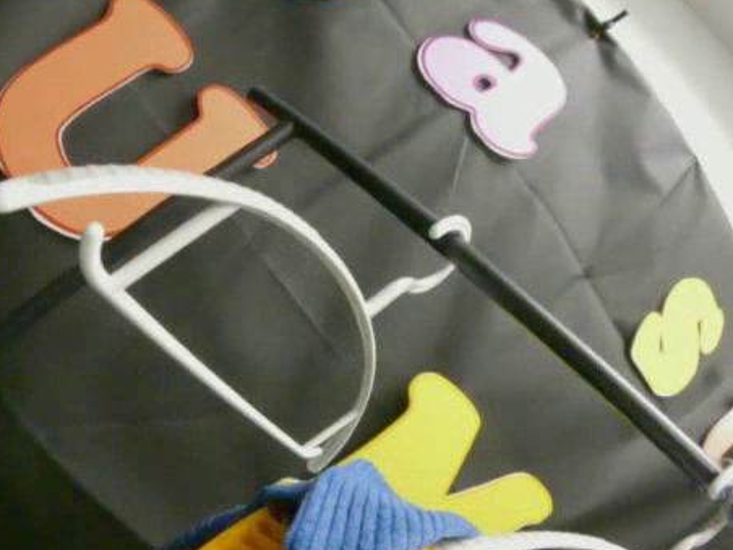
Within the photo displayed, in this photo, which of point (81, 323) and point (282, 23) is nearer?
point (81, 323)

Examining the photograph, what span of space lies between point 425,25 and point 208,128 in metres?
0.366

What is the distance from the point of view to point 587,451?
0.652 m

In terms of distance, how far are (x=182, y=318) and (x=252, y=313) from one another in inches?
2.92

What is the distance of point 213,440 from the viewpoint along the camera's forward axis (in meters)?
0.517

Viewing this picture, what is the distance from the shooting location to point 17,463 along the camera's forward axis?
0.450 m

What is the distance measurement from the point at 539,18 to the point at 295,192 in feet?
1.848

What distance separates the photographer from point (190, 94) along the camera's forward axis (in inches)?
21.36

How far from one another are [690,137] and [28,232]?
116.2 cm

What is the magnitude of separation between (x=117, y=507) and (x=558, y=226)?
2.268 ft

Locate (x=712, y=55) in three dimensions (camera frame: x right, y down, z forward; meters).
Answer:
(1.084, -0.741, 1.193)

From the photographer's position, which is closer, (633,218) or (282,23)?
(282,23)

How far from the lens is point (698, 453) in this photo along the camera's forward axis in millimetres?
210

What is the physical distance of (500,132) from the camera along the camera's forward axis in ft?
2.210

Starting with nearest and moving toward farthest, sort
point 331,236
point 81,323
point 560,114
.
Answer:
1. point 81,323
2. point 331,236
3. point 560,114

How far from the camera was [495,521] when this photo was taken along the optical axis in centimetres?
58.6

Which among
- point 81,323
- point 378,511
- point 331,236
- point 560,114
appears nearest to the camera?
point 378,511

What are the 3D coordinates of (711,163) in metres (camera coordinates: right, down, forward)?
(0.780, -0.276, 0.953)

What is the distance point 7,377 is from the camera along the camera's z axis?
0.453 m

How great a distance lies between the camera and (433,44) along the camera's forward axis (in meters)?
0.660

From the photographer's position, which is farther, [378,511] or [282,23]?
[282,23]

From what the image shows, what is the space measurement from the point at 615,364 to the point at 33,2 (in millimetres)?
968

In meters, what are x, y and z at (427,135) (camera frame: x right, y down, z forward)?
(0.080, -0.202, 0.640)
